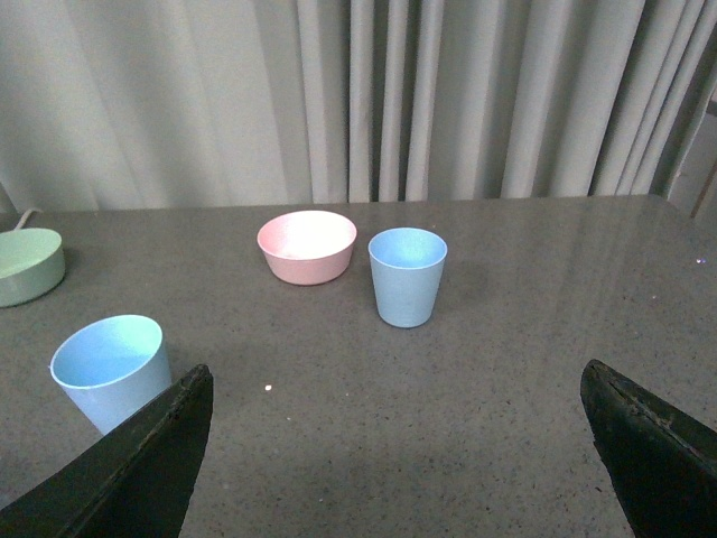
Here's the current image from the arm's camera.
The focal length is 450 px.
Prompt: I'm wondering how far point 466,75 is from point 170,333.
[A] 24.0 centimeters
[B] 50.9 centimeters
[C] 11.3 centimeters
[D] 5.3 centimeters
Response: B

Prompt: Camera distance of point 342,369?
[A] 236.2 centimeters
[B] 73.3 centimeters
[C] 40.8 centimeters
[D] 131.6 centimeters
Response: C

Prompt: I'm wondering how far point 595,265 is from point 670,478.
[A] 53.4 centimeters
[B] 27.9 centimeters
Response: A

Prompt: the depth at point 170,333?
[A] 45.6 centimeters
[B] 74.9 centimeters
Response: A

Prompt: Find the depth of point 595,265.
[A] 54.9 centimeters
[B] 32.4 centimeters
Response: A

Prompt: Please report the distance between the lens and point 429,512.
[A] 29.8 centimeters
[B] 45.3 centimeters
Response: A

